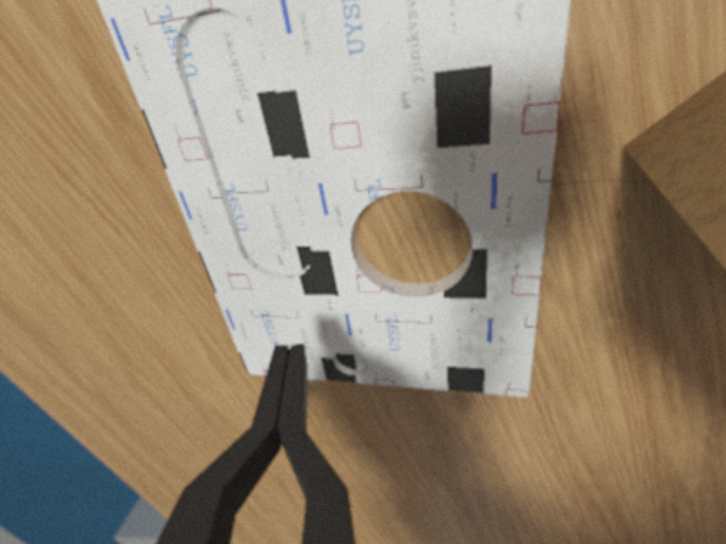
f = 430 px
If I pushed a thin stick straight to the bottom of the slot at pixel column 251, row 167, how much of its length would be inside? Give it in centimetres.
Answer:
0.4
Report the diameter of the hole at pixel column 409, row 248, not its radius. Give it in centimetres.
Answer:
4.0
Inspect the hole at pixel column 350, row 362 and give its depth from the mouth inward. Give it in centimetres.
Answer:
0.3
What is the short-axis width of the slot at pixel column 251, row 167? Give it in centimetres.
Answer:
2.9
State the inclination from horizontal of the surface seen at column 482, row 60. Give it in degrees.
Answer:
0
